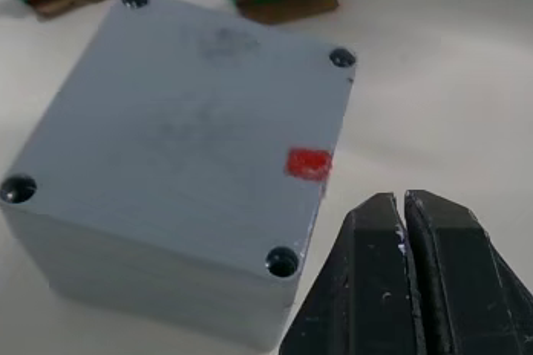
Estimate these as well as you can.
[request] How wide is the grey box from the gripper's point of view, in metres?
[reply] 0.07
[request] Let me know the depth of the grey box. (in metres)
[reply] 0.14
